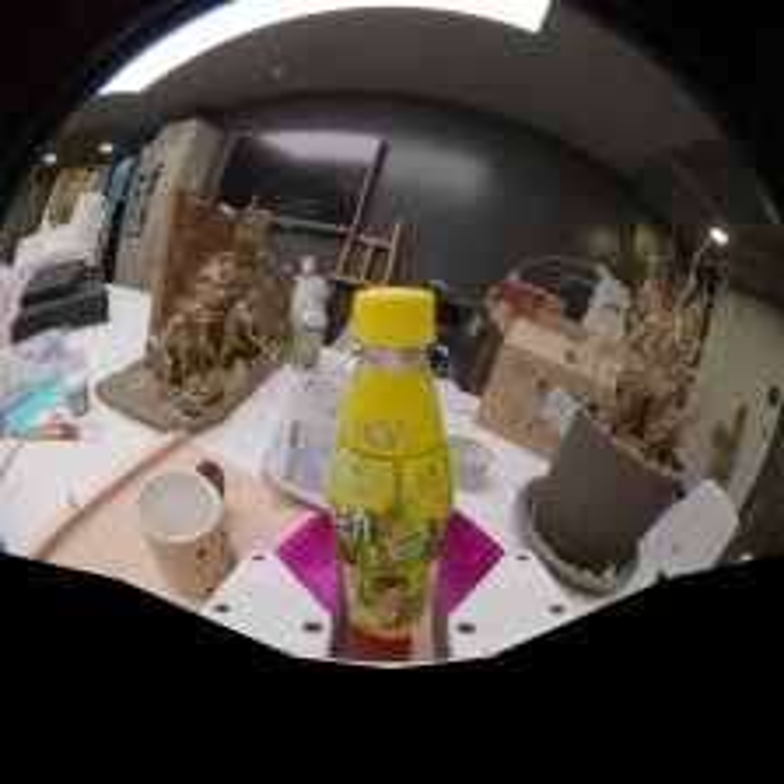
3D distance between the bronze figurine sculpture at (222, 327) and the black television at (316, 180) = 85 inches
